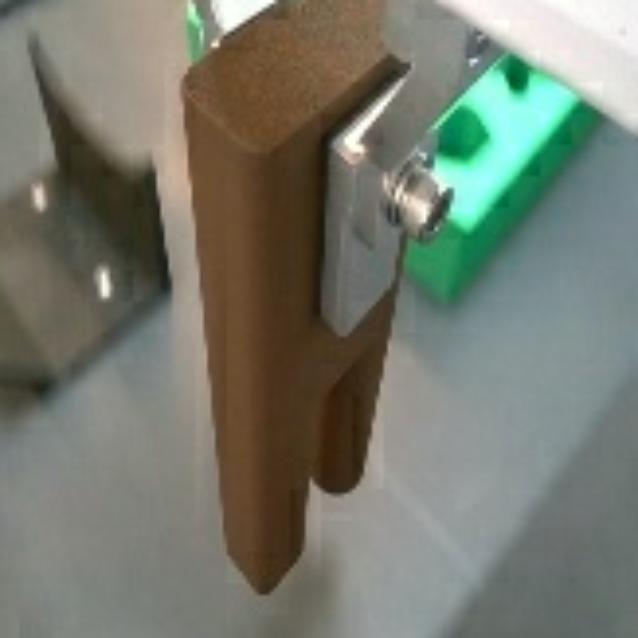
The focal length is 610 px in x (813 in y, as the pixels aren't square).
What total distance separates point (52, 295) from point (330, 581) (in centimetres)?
20.1

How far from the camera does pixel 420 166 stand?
11.7 cm

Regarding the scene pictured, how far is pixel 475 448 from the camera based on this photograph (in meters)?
0.324

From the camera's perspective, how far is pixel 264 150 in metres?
0.108

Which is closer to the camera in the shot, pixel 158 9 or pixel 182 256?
pixel 182 256

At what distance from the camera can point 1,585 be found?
270 millimetres

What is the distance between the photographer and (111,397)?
0.325 meters

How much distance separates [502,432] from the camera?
0.329 metres

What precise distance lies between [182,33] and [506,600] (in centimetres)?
40.3

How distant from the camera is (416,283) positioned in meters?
0.378

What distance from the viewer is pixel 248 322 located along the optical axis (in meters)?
0.131

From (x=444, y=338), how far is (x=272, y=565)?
0.624 ft

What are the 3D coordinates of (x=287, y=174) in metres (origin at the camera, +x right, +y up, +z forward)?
(-0.006, 0.020, 0.114)

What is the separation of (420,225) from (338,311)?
2.5 cm

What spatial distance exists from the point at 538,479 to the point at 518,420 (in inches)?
1.07

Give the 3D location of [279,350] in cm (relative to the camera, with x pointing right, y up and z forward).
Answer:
(-0.9, -0.5, 13.9)

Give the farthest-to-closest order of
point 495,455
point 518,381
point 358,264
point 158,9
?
point 158,9 > point 518,381 > point 495,455 > point 358,264

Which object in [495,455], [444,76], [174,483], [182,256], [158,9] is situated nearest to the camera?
[444,76]

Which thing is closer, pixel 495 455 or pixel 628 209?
pixel 495 455

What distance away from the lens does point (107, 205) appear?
1.185ft

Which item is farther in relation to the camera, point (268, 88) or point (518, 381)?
point (518, 381)

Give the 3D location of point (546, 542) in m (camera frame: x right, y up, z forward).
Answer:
(0.105, -0.077, 0.284)

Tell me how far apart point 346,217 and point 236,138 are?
24 millimetres
